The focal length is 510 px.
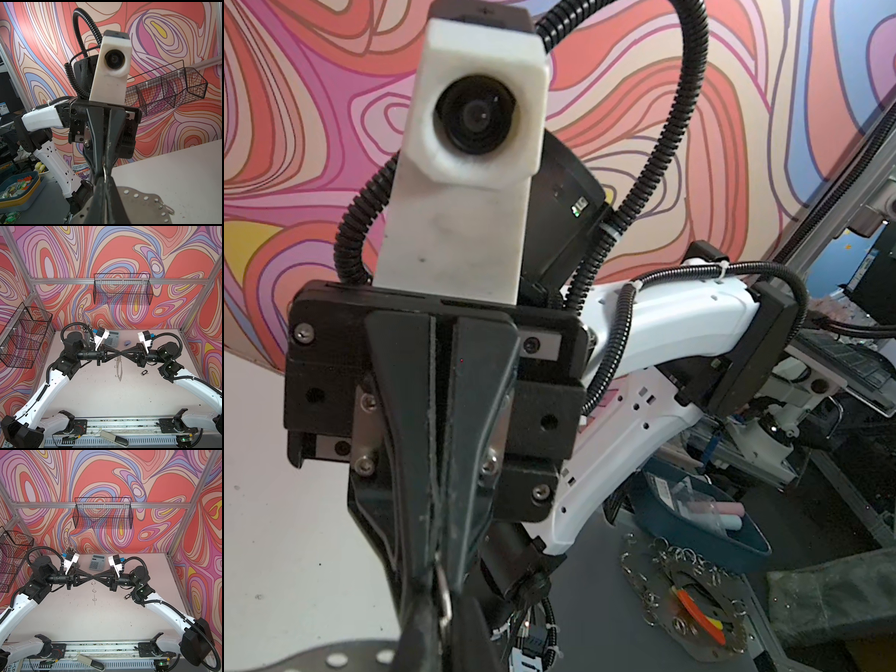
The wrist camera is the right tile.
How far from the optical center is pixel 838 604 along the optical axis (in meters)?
2.381

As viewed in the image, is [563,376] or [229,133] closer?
[563,376]

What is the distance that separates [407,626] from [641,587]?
0.782 metres

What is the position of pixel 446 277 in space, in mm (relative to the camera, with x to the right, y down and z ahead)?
(-41, -19, 174)

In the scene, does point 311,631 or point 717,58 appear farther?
point 717,58

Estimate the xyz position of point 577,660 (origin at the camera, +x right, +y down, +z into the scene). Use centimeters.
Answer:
(1.5, 36.0, 62.2)

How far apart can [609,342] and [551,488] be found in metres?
0.177

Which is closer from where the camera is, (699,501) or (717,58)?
(717,58)

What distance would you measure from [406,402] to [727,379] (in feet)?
1.298

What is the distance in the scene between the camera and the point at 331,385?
6.25 inches

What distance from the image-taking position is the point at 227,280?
67.5cm

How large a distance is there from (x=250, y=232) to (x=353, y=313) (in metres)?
0.636

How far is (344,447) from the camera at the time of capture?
17.3 cm

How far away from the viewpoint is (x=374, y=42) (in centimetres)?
57.9

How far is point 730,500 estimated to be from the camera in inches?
42.23

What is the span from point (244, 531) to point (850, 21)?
33.96 inches

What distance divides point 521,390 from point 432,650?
10.7 cm

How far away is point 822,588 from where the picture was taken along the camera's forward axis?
97.39 inches

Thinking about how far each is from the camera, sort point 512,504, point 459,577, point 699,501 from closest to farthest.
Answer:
point 459,577 → point 512,504 → point 699,501

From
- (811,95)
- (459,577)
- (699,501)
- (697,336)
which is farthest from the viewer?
(699,501)

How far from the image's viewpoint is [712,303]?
0.437m

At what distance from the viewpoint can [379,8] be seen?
56.5 centimetres

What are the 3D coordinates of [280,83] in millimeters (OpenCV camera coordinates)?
(-349, -297, 576)
